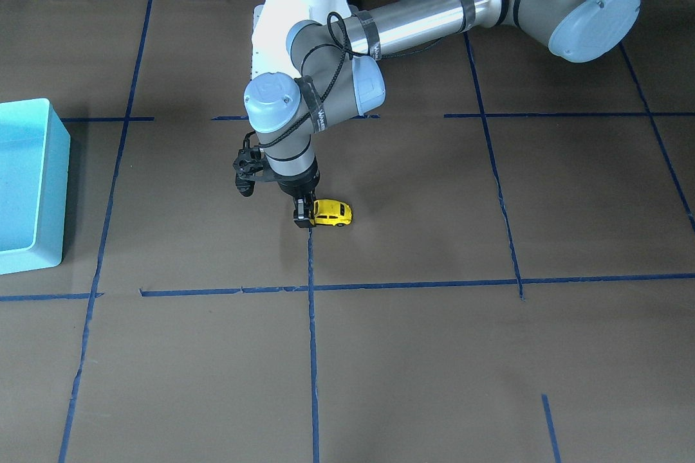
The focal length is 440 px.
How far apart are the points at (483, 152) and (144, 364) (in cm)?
79.5
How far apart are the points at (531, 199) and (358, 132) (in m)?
0.396
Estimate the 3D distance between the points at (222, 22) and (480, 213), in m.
0.780
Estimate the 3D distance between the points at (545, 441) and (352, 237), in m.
0.485
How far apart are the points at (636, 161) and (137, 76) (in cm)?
113.8
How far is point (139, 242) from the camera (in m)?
0.853
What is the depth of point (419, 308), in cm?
82.4
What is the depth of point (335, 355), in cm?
78.3
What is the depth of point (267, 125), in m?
0.600
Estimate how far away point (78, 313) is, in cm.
79.7
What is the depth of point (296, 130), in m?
0.621
